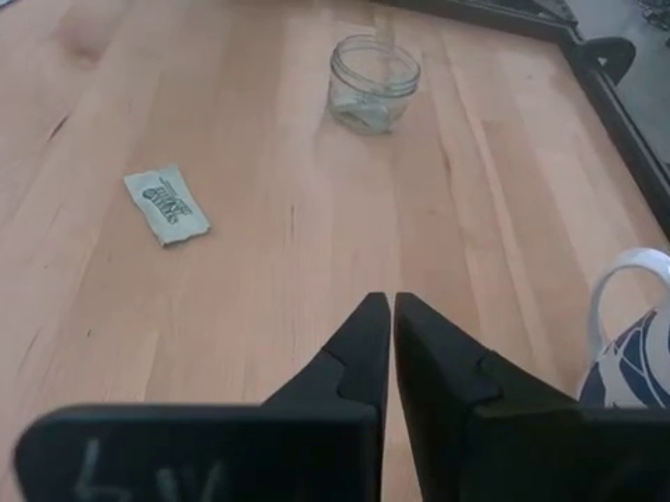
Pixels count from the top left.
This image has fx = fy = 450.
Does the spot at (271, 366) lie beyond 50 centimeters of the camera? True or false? False.
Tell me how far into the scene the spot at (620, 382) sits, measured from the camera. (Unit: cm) ~22.3 centimeters.
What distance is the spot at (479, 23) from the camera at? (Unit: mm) ~544 millimeters.
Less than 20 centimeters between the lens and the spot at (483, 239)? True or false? False.
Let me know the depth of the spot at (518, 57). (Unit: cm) ~51.6 centimeters.
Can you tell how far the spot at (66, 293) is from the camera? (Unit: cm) ~24.4 centimeters.
